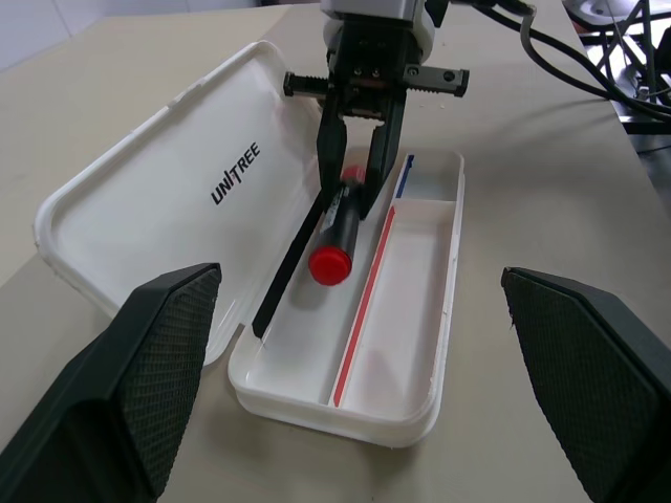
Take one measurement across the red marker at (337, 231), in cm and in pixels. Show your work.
Real span ≈ 1.9 cm
Endpoints: (322, 229), (357, 235)
Apparent span = √((357 − 322)² + (235 − 229)²) = 36 px
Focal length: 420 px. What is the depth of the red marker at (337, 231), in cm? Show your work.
Distance from the camera = focal length × real span / apparent span = 420 × 1.9 / 36 = 22.2 cm
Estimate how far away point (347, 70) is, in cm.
22.4
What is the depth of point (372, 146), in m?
0.23
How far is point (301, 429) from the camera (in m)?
0.17
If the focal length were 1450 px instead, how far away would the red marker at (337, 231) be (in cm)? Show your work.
Distance from the camera = focal length × real span / apparent span = 1450 × 1.9 / 36 = 76.5 cm
